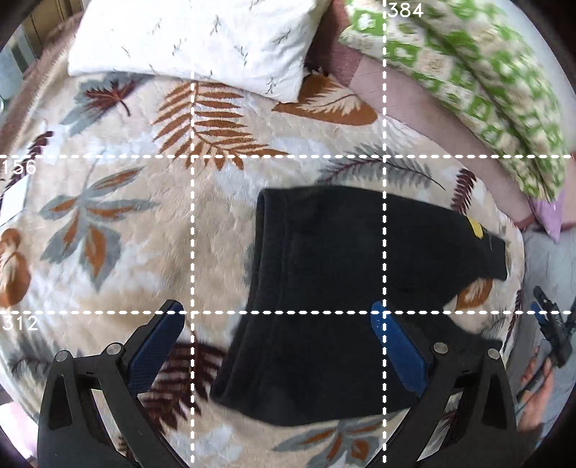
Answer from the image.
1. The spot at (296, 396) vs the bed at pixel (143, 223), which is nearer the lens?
spot at (296, 396)
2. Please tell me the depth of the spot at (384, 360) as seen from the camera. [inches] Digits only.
7.2
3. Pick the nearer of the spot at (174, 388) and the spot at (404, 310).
spot at (174, 388)
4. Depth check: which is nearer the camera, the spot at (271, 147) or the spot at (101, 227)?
spot at (101, 227)
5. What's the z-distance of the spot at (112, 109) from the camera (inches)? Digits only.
7.8
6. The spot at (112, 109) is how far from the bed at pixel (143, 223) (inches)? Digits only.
7.3
